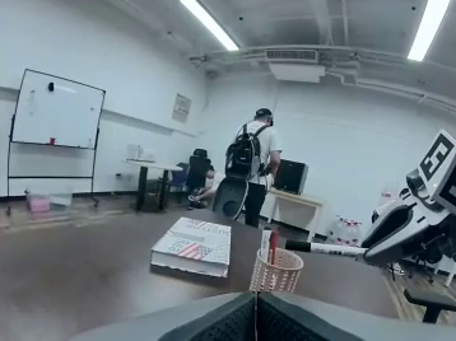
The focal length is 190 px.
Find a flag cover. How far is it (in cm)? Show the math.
Location: (192, 246)
Opposite edges: (157, 241), (229, 252)
Apparent span = √((229 − 157)² + (252 − 241)²) = 73 px
Actual span ≈ 17.2 cm
Distance from the camera = focal length × actual span / apparent span = 190 × 17.2 / 73 = 44.8 cm
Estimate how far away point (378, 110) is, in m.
2.985
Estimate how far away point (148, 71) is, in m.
2.856
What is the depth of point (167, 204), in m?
3.439
